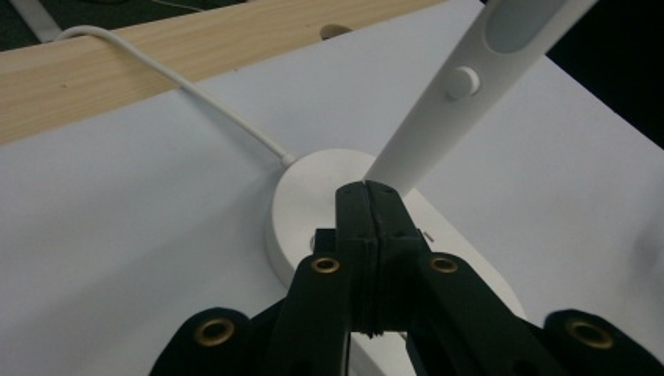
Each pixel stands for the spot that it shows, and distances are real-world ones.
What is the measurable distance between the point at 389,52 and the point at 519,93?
16.0 centimetres

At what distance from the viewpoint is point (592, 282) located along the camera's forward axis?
0.896ft

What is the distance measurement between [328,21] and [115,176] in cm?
27.8

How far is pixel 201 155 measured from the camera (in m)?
0.223

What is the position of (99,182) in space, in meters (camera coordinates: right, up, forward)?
(-0.135, 0.003, 0.195)

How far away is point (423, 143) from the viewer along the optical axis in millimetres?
128

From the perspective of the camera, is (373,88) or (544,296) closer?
(544,296)

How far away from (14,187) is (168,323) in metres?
0.112

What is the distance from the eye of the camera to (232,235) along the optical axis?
0.666 feet

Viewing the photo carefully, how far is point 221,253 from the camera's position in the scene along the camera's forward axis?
0.196 metres

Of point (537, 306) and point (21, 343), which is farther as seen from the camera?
point (537, 306)

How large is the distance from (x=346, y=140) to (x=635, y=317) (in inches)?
10.56

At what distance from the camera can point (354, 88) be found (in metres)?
0.302

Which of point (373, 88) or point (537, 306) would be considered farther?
point (373, 88)

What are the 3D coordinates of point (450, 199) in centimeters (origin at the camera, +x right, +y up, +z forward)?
(9.4, -0.9, 27.1)

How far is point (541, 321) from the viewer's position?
239mm

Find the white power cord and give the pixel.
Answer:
(198,91)

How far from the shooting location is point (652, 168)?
1.265ft
